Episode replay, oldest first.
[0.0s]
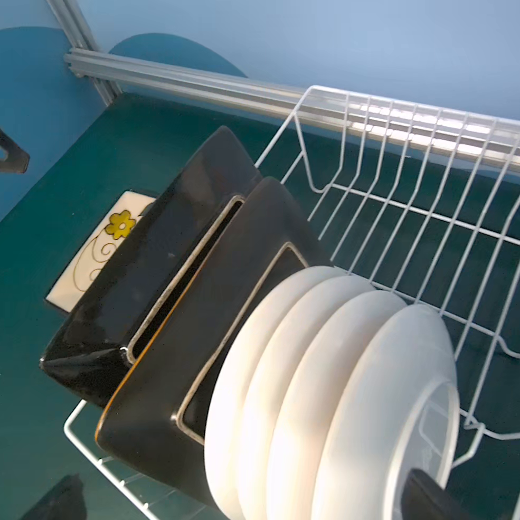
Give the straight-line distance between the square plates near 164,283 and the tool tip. Approximately 17.2 cm.
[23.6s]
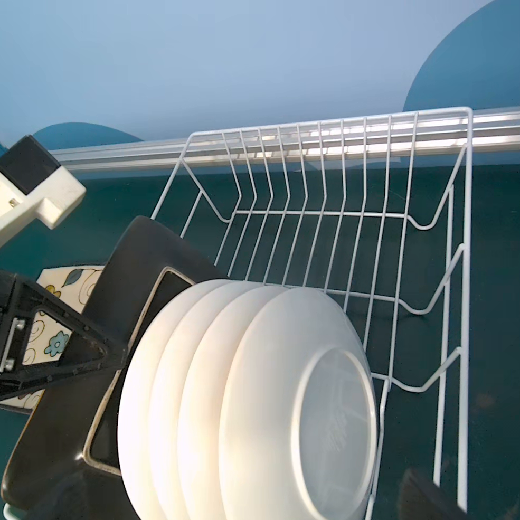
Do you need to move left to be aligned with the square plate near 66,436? Yes.
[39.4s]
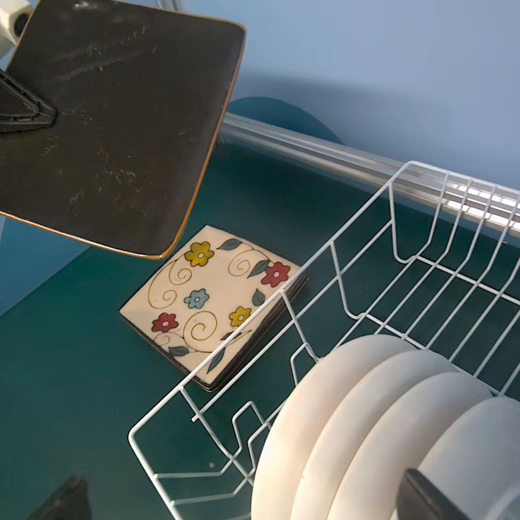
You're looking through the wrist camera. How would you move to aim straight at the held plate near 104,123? 10.4 cm to the left, 7.4 cm up.
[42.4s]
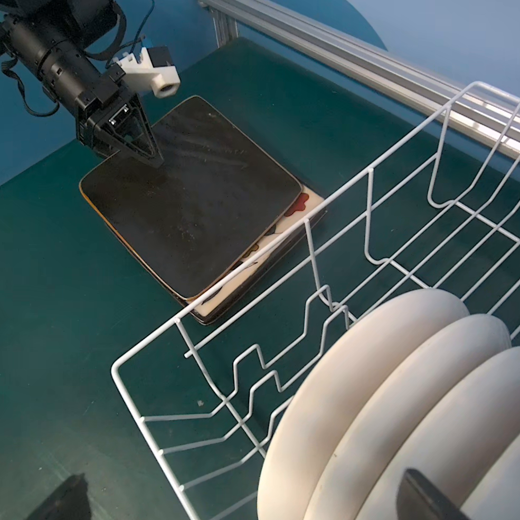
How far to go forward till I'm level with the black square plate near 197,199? Approximately 40.6 cm.
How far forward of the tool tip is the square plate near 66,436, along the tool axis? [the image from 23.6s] Approximately 9.6 cm.
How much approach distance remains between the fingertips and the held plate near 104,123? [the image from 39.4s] Approximately 24.0 cm.
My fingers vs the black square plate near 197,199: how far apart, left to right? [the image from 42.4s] 5.2 cm to the left.
